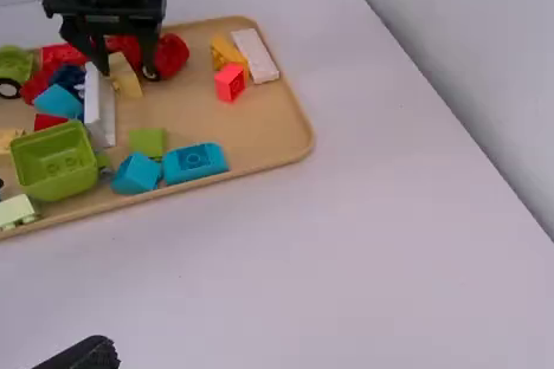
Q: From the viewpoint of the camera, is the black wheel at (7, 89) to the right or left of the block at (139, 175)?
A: left
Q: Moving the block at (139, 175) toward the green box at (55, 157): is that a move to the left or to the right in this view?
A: left
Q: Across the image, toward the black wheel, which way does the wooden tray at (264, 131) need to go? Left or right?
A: left
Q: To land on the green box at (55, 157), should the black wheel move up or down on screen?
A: down
